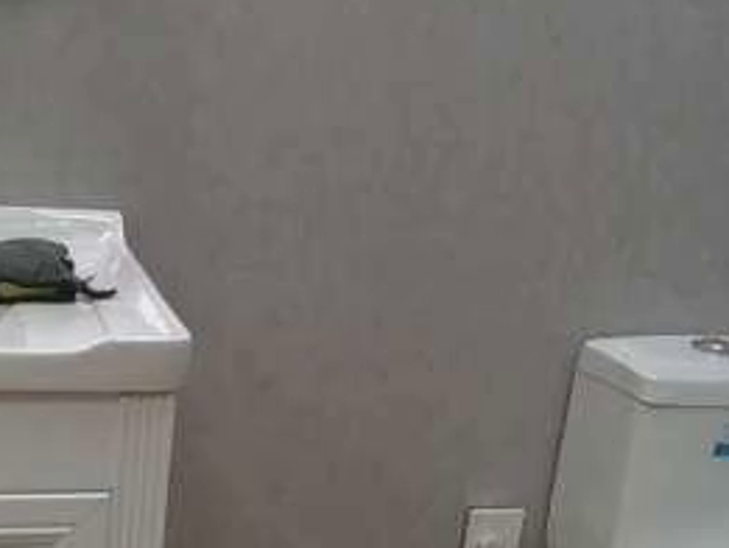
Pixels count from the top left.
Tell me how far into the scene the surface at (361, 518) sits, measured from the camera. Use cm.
152 centimeters.
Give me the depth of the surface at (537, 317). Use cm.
154 centimeters.
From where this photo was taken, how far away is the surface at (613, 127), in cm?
151 centimeters.
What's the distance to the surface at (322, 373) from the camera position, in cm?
145 centimeters.
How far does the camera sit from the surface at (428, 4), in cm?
139 centimeters.
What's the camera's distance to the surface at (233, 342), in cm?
140 centimeters.
